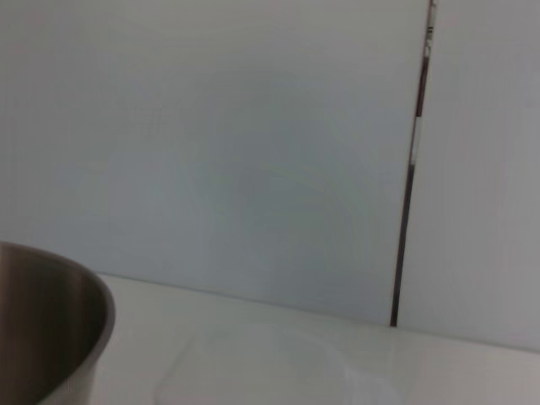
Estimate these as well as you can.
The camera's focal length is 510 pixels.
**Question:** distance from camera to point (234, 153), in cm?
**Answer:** 41.6 cm

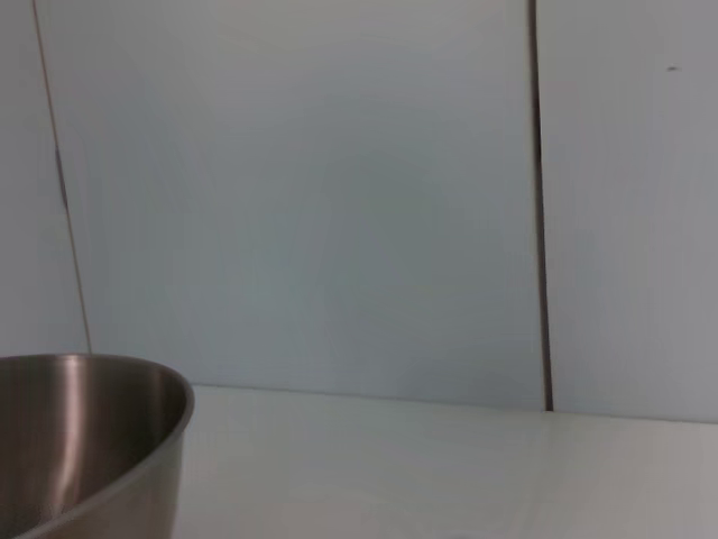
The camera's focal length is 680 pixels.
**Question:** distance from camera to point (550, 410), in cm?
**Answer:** 45.3 cm

